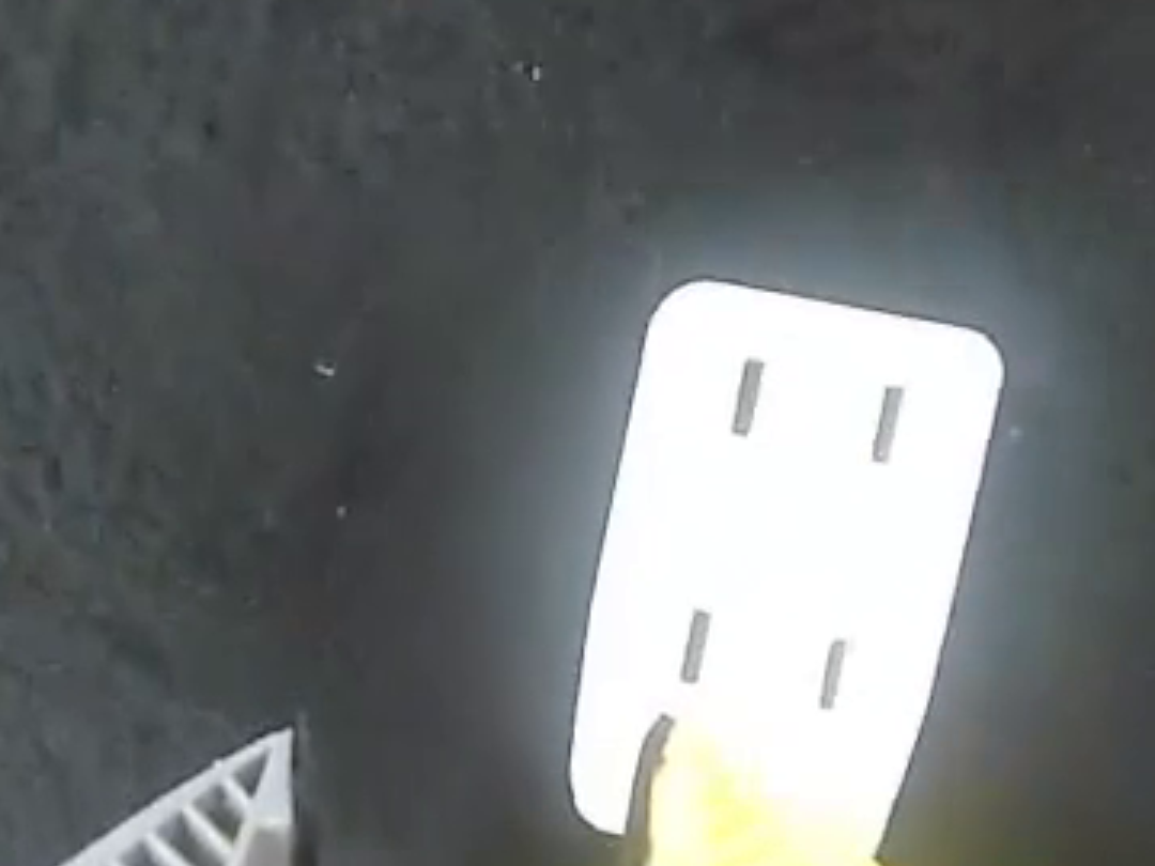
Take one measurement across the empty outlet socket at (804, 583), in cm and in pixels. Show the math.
Actual size ≈ 3.4 cm
Edges: (602, 541), (950, 615)
Size in pixels = √((950 - 602)² + (615 - 541)²) = 356 px
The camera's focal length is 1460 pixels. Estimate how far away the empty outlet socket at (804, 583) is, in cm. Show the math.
Distance from the camera = focal length · actual size / size in pixels = 1460 · 3.4 / 356 = 13.9 cm
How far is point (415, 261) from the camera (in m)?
0.144
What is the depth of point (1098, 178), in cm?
14.4
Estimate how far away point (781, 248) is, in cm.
14.4
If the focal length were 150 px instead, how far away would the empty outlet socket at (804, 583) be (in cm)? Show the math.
Distance from the camera = focal length · actual size / size in pixels = 150 · 3.4 / 356 = 1.4 cm
